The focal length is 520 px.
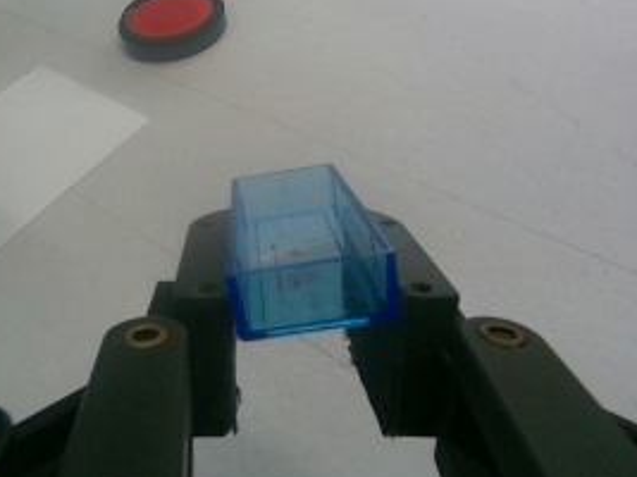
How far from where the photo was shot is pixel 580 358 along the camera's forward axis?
193mm

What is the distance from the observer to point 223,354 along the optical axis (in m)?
0.08

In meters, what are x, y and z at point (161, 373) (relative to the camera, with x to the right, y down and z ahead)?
(-0.019, 0.017, 0.062)

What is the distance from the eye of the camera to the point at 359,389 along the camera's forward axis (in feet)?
0.61

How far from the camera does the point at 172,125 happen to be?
27.1cm

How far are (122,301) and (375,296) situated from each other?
0.524ft

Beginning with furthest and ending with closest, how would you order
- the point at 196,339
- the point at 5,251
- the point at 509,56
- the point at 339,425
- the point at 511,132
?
the point at 509,56, the point at 511,132, the point at 5,251, the point at 339,425, the point at 196,339

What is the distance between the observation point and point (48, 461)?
60 mm

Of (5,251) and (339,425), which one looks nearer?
(339,425)

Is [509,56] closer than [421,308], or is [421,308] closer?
[421,308]

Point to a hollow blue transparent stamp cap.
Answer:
(308, 254)

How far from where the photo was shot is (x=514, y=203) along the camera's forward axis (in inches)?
9.19

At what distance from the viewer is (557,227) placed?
0.23 m

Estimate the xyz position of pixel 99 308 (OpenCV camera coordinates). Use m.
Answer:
(-0.092, 0.030, 0.208)

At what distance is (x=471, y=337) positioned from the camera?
0.242ft

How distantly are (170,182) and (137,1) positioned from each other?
0.516 ft

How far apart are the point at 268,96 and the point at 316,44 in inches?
2.06
